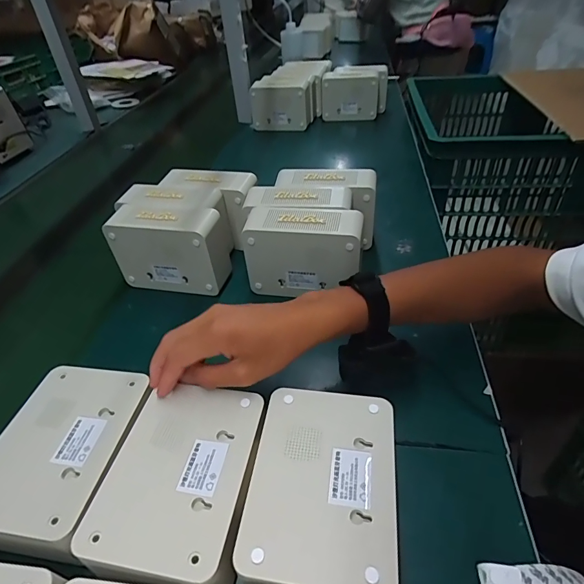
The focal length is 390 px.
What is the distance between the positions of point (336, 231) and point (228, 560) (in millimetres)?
313

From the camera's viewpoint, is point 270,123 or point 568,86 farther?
point 270,123

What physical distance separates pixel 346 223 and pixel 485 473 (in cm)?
27.6

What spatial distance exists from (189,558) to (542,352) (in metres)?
0.734

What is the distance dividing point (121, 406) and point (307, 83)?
0.819 meters

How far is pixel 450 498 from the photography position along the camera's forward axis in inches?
12.54

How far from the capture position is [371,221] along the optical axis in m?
0.550

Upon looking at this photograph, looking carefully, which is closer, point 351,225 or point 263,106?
point 351,225

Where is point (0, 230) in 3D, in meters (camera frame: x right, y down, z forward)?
(-0.677, -0.142, 0.918)

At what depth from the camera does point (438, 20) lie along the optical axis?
140.4 centimetres

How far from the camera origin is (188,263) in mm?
493

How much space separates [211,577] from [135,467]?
0.320ft

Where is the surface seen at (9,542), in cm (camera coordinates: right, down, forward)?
(-19.0, 16.8, 26.5)

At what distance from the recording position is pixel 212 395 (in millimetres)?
342

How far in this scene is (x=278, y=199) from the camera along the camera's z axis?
495 millimetres

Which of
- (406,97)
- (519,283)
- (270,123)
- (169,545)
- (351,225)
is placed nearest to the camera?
(169,545)

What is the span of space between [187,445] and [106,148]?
3.362 feet

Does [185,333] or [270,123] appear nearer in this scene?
[185,333]

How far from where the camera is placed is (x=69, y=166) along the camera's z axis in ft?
3.297

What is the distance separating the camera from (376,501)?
27.1cm

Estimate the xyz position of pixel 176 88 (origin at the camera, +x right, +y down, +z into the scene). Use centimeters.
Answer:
(-43.2, -76.2, 147.8)

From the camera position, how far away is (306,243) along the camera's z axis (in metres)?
0.448

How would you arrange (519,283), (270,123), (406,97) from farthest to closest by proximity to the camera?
(406,97)
(270,123)
(519,283)
